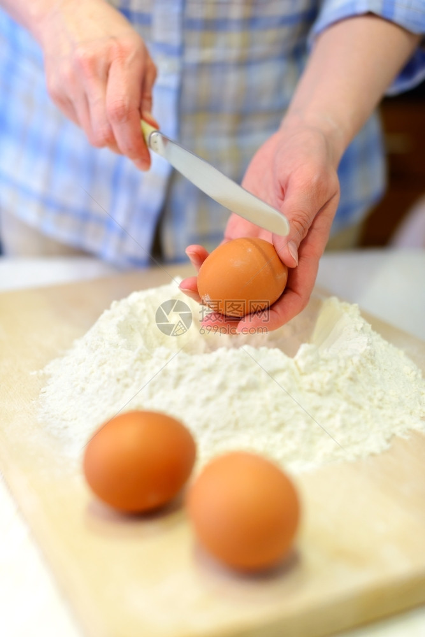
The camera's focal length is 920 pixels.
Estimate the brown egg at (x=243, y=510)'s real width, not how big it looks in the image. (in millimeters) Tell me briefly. For the brown egg at (x=243, y=510), the width is 50 millimeters.
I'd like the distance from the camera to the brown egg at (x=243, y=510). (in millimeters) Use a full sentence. The brown egg at (x=243, y=510) lies at roughly 412 millimeters from the camera.
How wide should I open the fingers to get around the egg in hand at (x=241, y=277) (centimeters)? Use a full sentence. The estimated width of the egg in hand at (x=241, y=277) is 4.5 centimeters.
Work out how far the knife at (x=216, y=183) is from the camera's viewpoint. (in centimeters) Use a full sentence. Along the camera's viewing axis, the knife at (x=216, y=183) is 54.6 centimeters out.
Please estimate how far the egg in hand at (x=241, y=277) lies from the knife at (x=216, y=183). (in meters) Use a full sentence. The 3D distance between the egg in hand at (x=241, y=277) and the knife at (x=216, y=183) comes to 0.058 meters.
